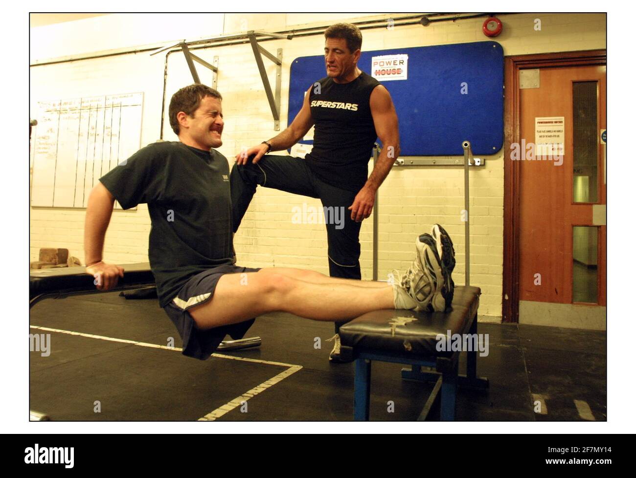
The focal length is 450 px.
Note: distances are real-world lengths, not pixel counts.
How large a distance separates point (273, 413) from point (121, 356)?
113 centimetres

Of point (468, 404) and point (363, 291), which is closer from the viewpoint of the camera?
point (363, 291)

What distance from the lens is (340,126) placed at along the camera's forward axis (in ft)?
7.80

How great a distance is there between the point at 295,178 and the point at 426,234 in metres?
1.02

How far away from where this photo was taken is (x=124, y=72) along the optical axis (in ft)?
16.0

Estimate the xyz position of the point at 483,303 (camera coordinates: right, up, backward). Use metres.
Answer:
(1.34, -0.52, -3.65)

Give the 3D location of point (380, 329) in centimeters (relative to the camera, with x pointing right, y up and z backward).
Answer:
(17, -25, -123)

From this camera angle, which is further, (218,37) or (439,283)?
(218,37)

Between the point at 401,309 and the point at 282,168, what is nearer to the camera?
the point at 401,309

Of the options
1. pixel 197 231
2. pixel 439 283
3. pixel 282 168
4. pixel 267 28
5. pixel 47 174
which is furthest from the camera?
pixel 47 174

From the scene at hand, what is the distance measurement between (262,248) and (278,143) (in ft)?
6.26

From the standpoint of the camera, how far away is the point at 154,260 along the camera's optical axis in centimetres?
174

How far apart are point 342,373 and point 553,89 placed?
2880 millimetres

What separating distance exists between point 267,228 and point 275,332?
1.47 meters

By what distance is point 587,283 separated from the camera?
3.49 m

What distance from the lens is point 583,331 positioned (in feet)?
10.6

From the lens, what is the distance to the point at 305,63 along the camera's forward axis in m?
4.15

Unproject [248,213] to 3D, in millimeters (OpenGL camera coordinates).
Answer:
(-671, 244, -4367)

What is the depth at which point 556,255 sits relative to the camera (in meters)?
3.55

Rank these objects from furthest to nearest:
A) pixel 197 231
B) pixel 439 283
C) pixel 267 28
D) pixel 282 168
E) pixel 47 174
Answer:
pixel 47 174 > pixel 267 28 > pixel 282 168 > pixel 197 231 > pixel 439 283

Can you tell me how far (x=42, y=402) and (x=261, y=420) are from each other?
0.91 metres

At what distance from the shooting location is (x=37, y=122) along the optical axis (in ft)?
17.5

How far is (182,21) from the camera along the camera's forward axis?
4.65m
